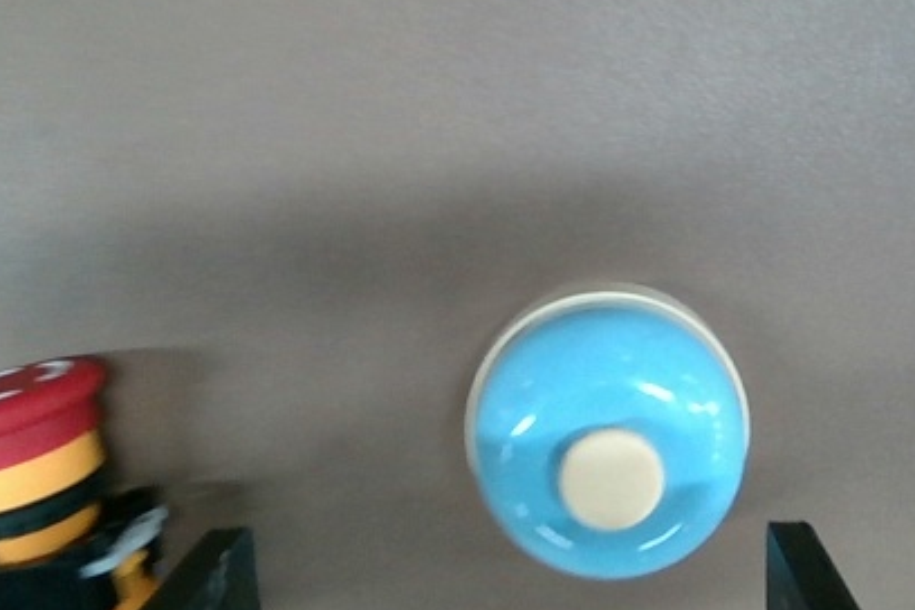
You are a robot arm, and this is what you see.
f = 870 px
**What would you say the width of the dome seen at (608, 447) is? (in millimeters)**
~59 millimeters

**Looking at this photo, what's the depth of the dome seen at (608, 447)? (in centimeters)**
~16.7 centimeters

